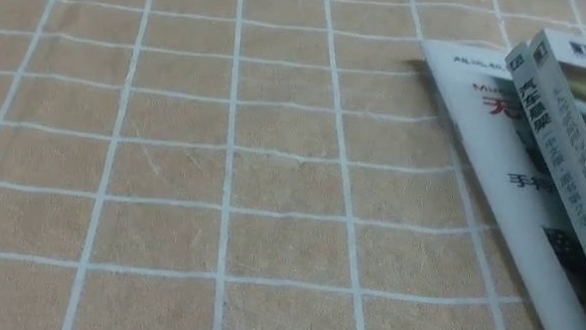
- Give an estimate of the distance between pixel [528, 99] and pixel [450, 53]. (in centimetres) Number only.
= 7
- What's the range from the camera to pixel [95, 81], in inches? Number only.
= 17
